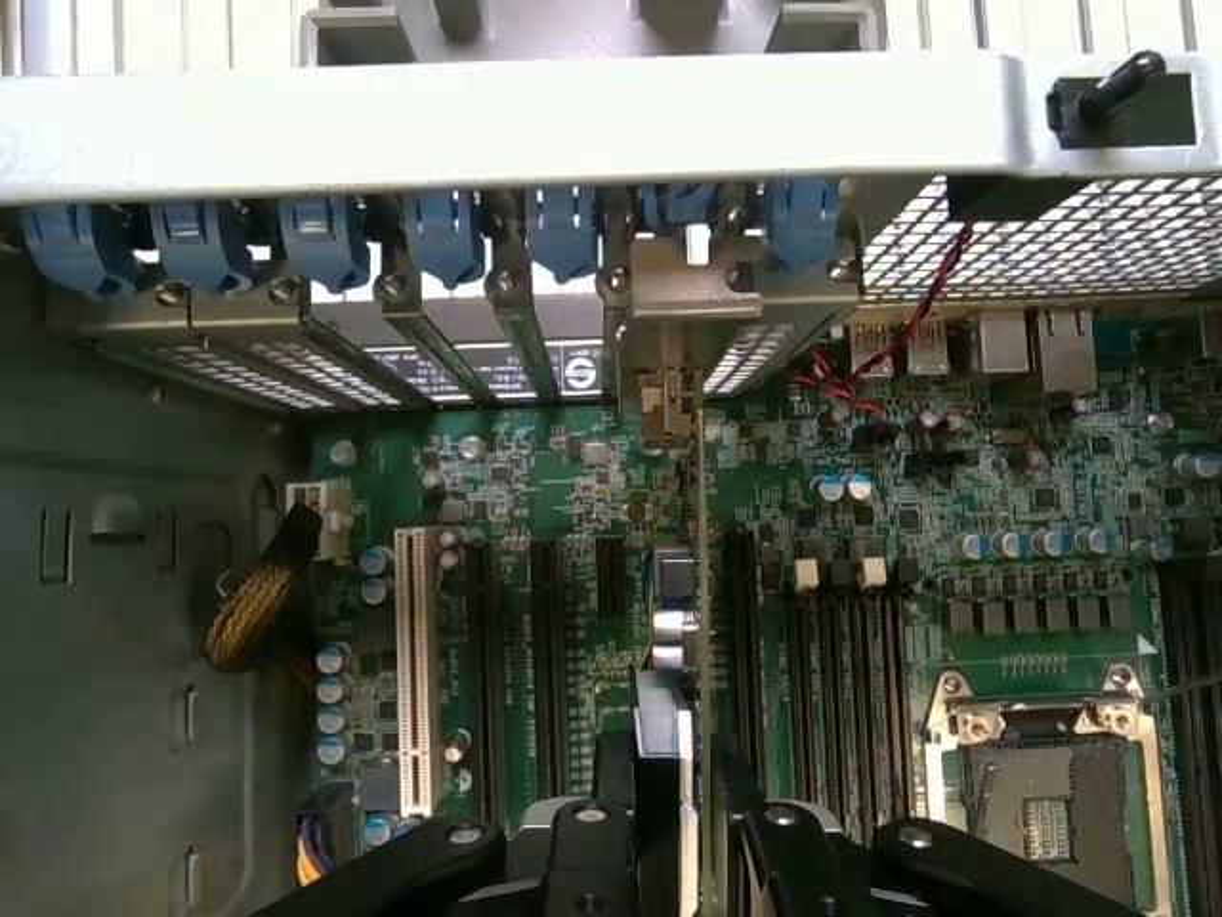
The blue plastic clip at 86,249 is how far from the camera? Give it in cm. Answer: Roughly 12.2 cm.
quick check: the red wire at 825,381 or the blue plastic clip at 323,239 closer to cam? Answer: The blue plastic clip.
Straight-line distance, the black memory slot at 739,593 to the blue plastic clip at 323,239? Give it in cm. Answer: Roughly 16.4 cm.
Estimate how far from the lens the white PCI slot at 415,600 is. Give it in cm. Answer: Roughly 23.1 cm.
